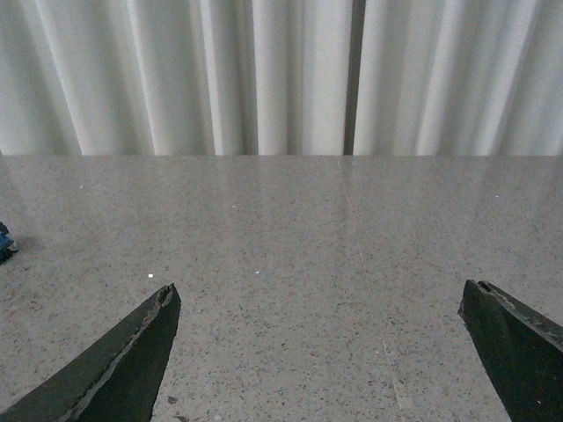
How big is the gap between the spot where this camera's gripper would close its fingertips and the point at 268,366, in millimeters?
187

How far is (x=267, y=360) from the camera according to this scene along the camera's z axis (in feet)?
0.876

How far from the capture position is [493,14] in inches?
22.10

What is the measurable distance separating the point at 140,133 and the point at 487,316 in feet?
2.341

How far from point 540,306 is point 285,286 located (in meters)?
0.232

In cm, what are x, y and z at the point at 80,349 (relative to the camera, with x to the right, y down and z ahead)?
(-16.1, 10.7, 27.7)

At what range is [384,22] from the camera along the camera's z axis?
21.85 inches

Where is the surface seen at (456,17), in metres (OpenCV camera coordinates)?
(0.276, -0.313, 0.547)

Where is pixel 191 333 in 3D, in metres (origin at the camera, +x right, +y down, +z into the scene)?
(-0.075, 0.099, 0.290)

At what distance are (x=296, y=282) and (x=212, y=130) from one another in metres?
0.438

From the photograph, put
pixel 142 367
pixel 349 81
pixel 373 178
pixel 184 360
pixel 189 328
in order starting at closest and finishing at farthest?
pixel 142 367 < pixel 184 360 < pixel 189 328 < pixel 373 178 < pixel 349 81

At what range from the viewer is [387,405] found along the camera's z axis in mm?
234

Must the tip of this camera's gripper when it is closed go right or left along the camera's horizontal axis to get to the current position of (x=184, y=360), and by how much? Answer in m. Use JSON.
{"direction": "left", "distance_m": 0.083}

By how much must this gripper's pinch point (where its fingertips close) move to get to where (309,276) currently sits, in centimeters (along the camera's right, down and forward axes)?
(1.9, 3.9, 25.1)

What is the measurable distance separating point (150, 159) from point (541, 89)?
70.4 centimetres

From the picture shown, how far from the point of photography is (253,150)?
0.691 meters

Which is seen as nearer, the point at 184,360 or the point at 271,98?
the point at 184,360

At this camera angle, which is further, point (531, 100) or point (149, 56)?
point (531, 100)

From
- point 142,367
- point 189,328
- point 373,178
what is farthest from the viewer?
point 373,178

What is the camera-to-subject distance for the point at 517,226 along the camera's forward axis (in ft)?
1.412

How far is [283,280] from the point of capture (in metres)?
0.346

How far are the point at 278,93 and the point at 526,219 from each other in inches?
16.82

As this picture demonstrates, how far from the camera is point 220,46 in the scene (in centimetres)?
57.9

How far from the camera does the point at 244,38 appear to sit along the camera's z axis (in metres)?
0.593

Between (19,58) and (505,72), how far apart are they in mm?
837

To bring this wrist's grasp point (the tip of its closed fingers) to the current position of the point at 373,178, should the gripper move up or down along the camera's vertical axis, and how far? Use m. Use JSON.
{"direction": "up", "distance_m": 0.080}

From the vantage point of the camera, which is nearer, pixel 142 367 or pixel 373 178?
pixel 142 367
